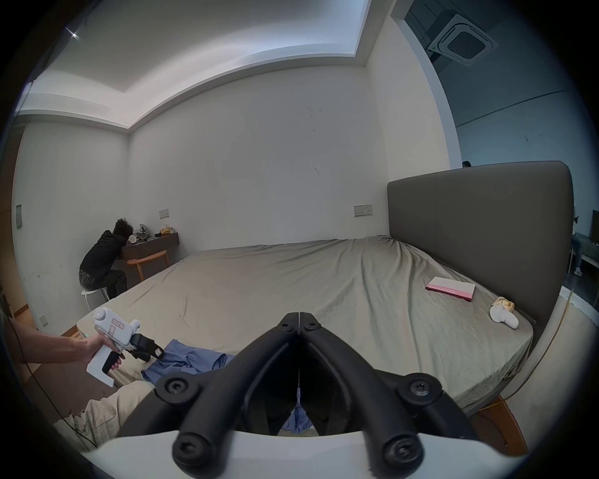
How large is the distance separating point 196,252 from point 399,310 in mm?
1941

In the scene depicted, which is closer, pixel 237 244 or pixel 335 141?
pixel 335 141

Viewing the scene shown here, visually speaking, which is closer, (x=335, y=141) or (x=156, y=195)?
(x=335, y=141)

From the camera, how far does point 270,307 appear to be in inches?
25.77

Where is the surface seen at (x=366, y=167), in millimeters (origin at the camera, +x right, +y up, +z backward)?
(617, 662, -1474)

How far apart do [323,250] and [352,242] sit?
308 millimetres

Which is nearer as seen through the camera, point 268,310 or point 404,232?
point 268,310

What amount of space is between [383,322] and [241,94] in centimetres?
216.6

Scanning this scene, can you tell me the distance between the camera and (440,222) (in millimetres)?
759

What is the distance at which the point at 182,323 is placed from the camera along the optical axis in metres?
0.543

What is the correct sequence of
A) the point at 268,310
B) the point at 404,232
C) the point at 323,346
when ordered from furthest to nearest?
the point at 404,232 > the point at 268,310 > the point at 323,346

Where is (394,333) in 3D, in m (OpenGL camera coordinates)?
(0.274, -0.272, -0.418)

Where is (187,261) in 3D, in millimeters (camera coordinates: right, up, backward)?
(-1015, -199, -1381)

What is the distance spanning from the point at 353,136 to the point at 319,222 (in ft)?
2.906

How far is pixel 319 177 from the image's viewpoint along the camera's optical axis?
5.001 feet

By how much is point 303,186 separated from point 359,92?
3.840ft

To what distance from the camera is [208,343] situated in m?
0.452

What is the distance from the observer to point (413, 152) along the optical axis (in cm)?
98.5

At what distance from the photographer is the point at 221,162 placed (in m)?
1.540

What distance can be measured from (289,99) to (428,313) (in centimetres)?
192.8

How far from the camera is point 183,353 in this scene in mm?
382

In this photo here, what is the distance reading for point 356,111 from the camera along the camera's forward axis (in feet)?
4.460

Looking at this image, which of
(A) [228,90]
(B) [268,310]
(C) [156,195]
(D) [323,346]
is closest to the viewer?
(D) [323,346]
